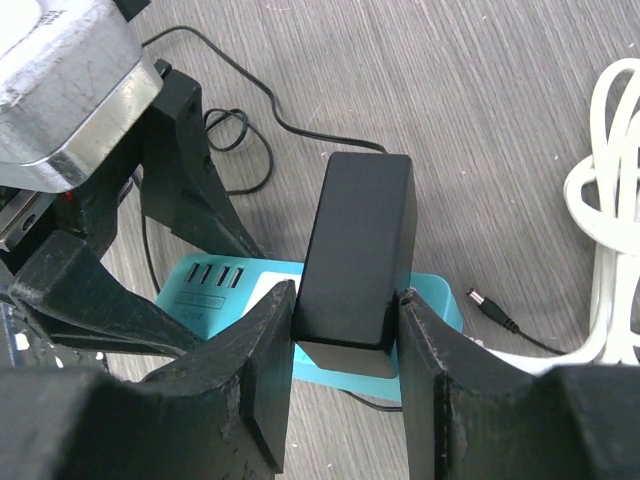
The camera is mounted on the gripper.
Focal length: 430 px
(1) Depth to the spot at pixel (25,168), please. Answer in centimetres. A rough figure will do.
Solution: Roughly 10 cm.
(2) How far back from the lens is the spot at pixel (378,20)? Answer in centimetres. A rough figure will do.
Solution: I'd estimate 27 cm.
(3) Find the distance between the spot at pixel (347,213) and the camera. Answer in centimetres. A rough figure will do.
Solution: 14 cm, roughly.
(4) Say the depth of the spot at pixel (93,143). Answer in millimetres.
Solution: 99 mm, roughly.
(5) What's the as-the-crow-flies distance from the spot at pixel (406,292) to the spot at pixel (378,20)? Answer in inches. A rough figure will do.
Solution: ~8 in
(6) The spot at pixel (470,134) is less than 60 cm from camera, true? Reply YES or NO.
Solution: YES.
